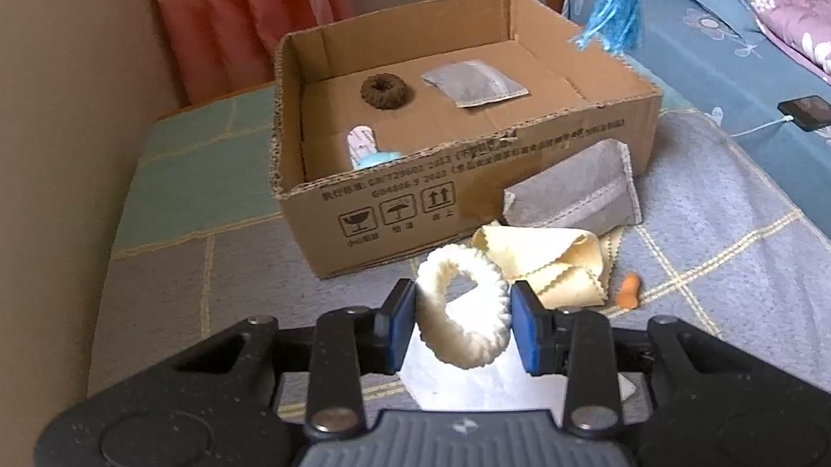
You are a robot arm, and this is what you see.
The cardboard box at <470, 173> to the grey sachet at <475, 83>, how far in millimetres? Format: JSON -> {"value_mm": 144}
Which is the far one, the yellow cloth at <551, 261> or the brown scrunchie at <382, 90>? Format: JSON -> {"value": "brown scrunchie"}
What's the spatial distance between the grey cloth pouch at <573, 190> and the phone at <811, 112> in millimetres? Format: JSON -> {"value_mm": 645}
